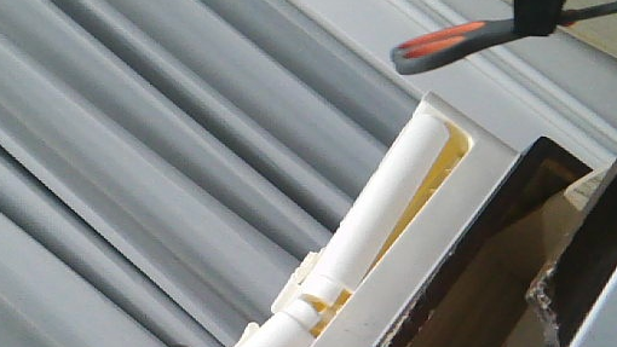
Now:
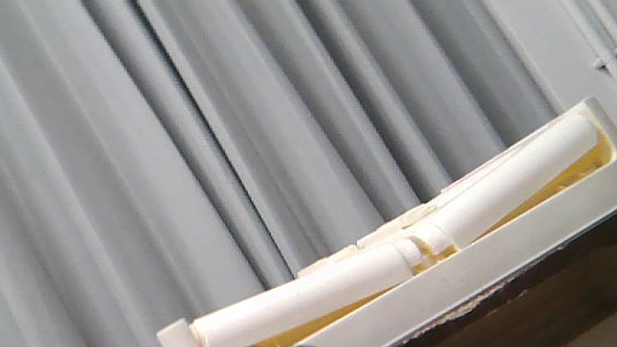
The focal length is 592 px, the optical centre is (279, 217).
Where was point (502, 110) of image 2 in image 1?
[381, 123]
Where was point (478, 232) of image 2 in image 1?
[365, 267]
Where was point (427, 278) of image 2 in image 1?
[330, 335]
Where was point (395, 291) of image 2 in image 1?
out of view
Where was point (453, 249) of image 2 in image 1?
[346, 293]
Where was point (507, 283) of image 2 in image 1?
[411, 310]
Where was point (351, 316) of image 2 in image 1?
out of view
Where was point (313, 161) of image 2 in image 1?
[218, 234]
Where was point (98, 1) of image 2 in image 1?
out of view
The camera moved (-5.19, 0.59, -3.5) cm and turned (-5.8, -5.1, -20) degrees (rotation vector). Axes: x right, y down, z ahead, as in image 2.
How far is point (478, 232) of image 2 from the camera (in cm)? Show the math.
Same point in image 1: (365, 267)
Lens distortion: small
Without the rotation = (365, 267) rotated by (5.8, 5.1, 20) degrees = (406, 244)
Disparity in x = 406 - 478 = -72 px
Pixels from centre = 406 - 279 = 127 px
Depth = (focal length * move right - pixels from centre * move ahead) / disparity = (592 * (-5.19) - 127 * (-3.5)) / (-72) = (-3072.48 - (-444.5)) / (-72) = -2627.98 / (-72) = 36.5 cm
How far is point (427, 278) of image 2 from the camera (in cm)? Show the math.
Same point in image 1: (330, 335)
Lens distortion: small
Without the rotation = (330, 335) rotated by (5.8, 5.1, 20) degrees = (348, 295)
Disparity in x = 348 - 427 = -79 px
Pixels from centre = 348 - 279 = 69 px
Depth = (focal length * move right - pixels from centre * move ahead) / disparity = (592 * (-5.19) - 69 * (-3.5)) / (-79) = (-3072.48 - (-241.5)) / (-79) = -2830.98 / (-79) = 35.8 cm
